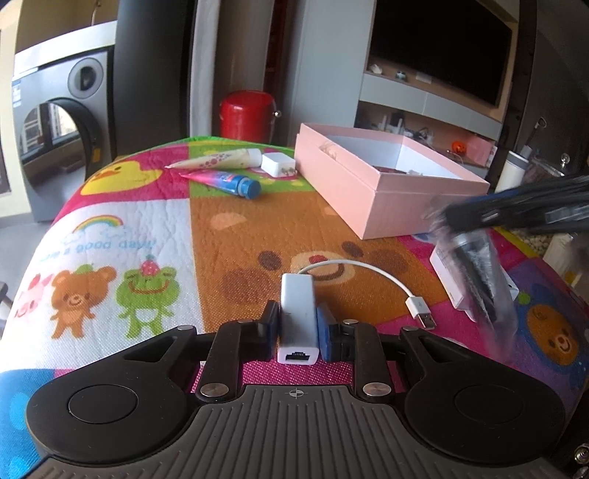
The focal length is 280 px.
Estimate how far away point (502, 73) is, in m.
1.75
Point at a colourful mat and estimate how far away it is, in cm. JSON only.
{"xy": [236, 236], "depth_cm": 23.6}
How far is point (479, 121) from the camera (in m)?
1.97
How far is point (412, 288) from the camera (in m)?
0.21
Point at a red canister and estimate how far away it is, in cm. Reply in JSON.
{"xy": [246, 116], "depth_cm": 107.8}
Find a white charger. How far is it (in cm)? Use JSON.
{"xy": [279, 164], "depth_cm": 34.9}
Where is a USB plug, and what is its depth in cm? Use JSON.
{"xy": [423, 315], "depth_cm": 17.6}
